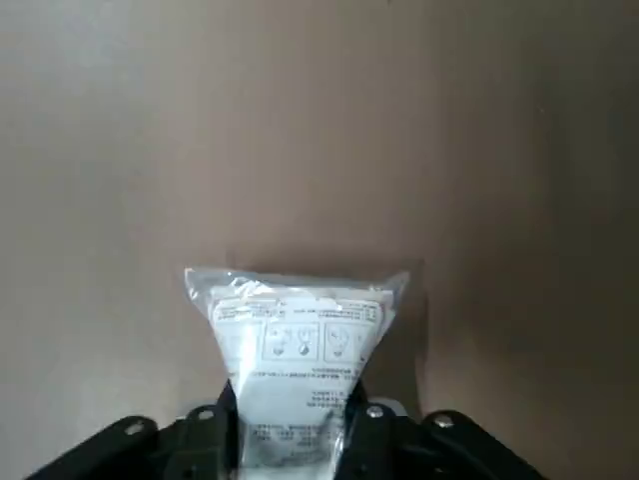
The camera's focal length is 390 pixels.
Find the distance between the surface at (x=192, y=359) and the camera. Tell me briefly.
The camera is 16.4 cm from the surface at (x=192, y=359).
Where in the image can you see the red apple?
I can't spot any red apple.
